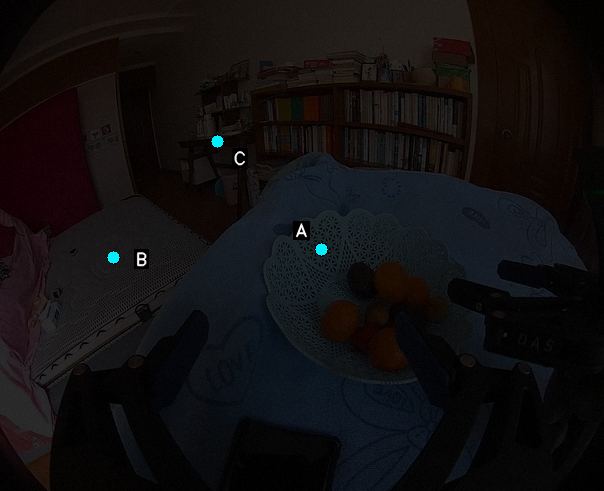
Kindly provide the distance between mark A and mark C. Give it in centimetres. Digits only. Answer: 197.0
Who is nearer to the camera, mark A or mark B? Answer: mark A
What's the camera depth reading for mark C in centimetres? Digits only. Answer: 183.1
